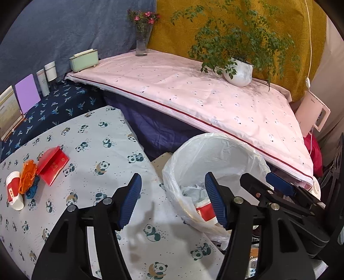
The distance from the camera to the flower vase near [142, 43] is 81.1 centimeters.
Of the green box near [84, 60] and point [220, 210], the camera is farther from the green box near [84, 60].
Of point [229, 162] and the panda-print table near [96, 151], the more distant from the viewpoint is point [229, 162].
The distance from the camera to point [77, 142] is 28.3 centimeters.
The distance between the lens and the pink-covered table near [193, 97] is 41.3 centimeters.
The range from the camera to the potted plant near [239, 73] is 51.8 centimeters.
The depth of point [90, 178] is 22.6 centimeters.
